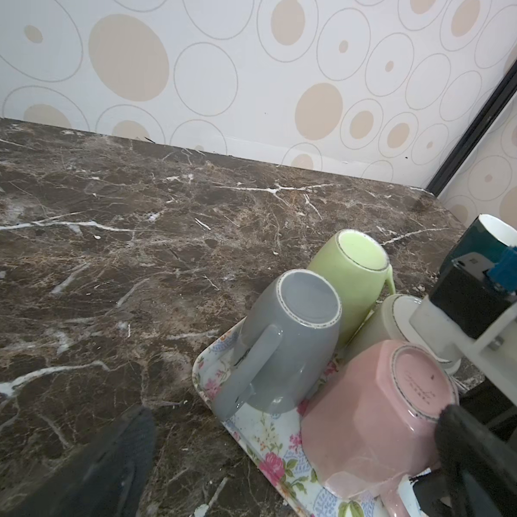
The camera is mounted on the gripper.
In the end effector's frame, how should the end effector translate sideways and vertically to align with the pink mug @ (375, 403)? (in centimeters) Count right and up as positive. (5.1, -6.5)
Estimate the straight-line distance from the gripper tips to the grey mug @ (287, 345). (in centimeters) 10.5
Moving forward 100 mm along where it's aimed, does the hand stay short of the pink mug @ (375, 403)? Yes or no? no
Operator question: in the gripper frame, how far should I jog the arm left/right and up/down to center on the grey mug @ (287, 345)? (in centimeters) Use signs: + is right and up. (-0.2, -5.1)
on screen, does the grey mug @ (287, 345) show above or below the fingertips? above
